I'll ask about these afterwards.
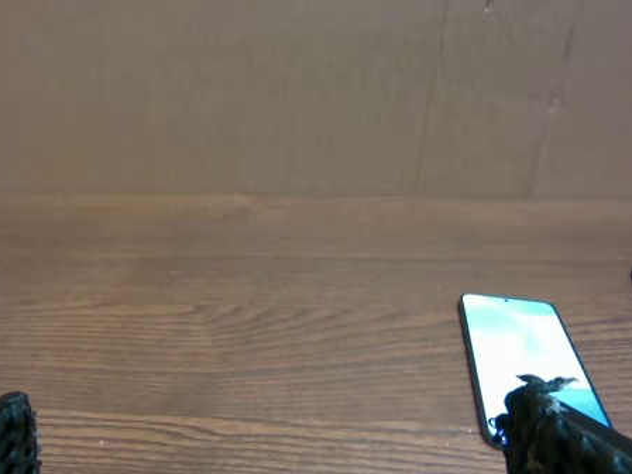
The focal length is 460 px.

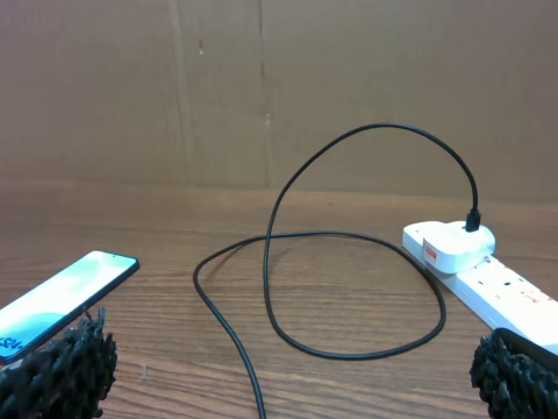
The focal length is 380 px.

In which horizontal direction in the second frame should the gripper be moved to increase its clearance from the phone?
right
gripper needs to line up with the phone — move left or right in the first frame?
right
